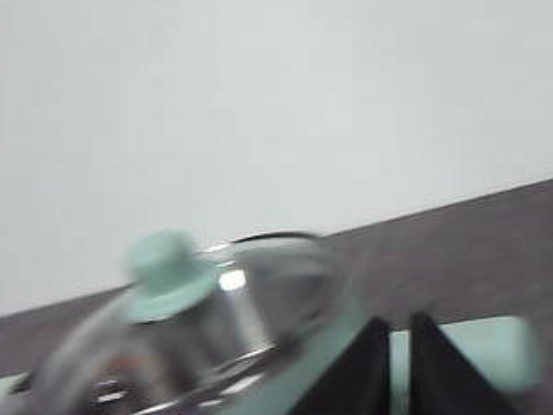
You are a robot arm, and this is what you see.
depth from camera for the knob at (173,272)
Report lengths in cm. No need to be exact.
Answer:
39
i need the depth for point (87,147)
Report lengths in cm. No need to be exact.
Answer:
87
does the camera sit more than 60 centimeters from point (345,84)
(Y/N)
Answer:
Y
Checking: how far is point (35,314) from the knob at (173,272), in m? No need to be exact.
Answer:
0.63
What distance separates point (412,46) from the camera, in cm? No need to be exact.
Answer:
73
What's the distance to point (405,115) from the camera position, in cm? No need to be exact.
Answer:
76
